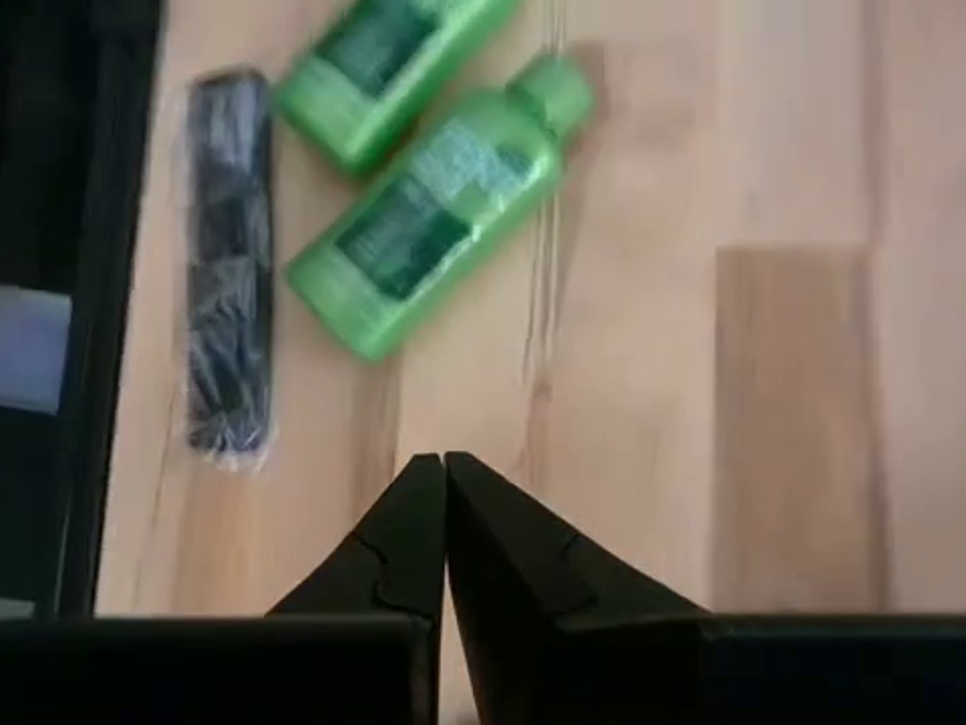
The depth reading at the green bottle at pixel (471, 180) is 17.6 cm.
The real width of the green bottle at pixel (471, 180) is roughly 3.6 cm.
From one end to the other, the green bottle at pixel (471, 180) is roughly 10.0 cm.
